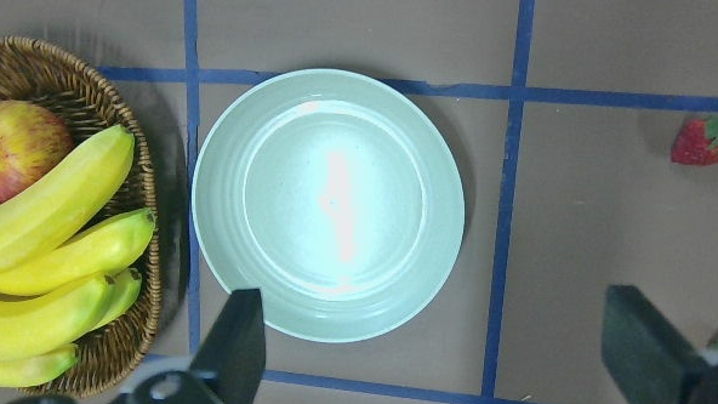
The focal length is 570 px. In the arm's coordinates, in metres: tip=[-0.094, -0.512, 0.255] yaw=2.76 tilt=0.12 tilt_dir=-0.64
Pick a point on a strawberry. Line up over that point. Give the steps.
Strawberry: pixel (704, 141)
Going straight down, the gripper lands at: (456, 161)
Offset right in the picture: about 0.153 m
Offset up in the picture: about 0.015 m
Picture right, in the arm's axes = (cos(yaw), sin(yaw)) = (cos(2.76), sin(2.76)) = (-0.928, 0.372)
Picture up, in the arm's axes = (-sin(yaw), cos(yaw)) = (-0.372, -0.928)
Move = offset right * picture right + offset up * picture up = 0.153 * (-0.928, 0.372) + 0.015 * (-0.372, -0.928) = (-0.148, 0.043) m
New position = tip + move = (-0.094, -0.512) + (-0.148, 0.043) = (-0.242, -0.469) m
Length of the move = sqrt((-0.148)^2 + 0.043^2) = 0.154 m
Lined up already (within 0.02 m)? 0.154 >= 0.02, so no
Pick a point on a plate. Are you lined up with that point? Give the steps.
Plate: pixel (326, 194)
Going straight down, the gripper lands at: (456, 161)
Offset right in the picture: about -0.094 m
Offset up in the picture: about -0.028 m
Picture right, in the arm's axes = (cos(yaw), sin(yaw)) = (cos(2.76), sin(2.76)) = (-0.928, 0.372)
Picture up, in the arm's axes = (-sin(yaw), cos(yaw)) = (-0.372, -0.928)
Move = offset right * picture right + offset up * picture up = -0.094 * (-0.928, 0.372) + (-0.028) * (-0.372, -0.928) = (0.098, -0.009) m
New position = tip + move = (-0.094, -0.512) + (0.098, -0.009) = (0.004, -0.521) m
Length of the move = sqrt(0.098^2 + (-0.009)^2) = 0.098 m
Lined up (within 0.02 m)? 0.098 >= 0.02, so no
